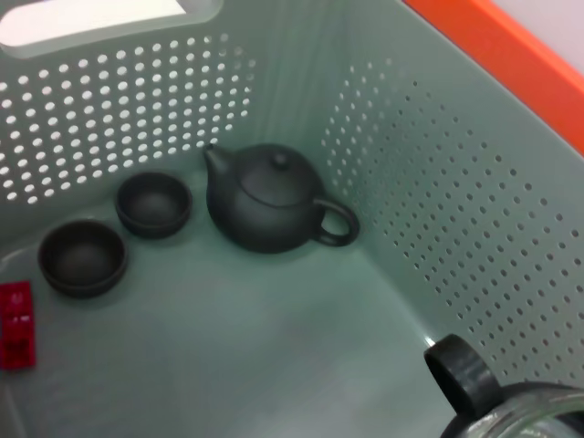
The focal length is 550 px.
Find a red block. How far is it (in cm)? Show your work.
Location: (15, 323)
Endpoints: (17, 282), (17, 370)
Span in the image = 370 − 282 = 88 px
Actual span ≈ 5.1 cm
Depth = focal length × actual span ÷ span in the image = 550 × 5.1 ÷ 88 = 31.9 cm
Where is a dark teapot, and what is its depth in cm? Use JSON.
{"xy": [265, 202], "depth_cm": 35.0}
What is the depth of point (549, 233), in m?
0.275
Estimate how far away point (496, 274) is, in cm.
31.2
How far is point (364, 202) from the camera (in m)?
0.382
